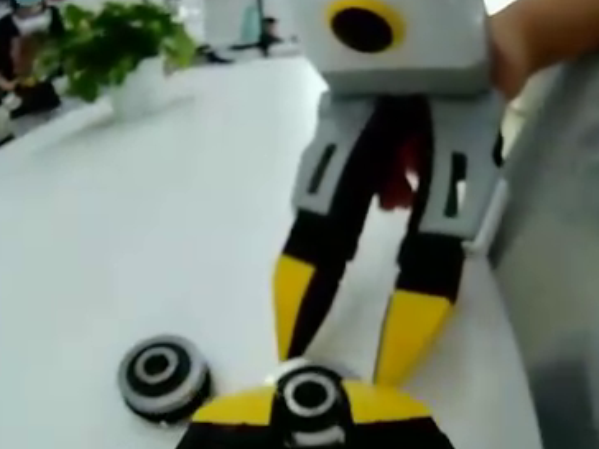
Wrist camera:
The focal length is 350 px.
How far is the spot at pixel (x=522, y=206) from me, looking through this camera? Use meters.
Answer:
It's roughly 0.225 m from the lens.
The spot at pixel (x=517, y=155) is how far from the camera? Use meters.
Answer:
Somewhere near 0.231 m.
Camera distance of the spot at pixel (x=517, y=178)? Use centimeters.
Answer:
Estimated at 23.1 cm.
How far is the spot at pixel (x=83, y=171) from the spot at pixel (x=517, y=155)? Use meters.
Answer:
They're about 0.522 m apart.
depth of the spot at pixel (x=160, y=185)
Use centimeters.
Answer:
Depth: 35.2 cm.
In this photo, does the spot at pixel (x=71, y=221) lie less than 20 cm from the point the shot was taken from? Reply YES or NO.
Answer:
NO.
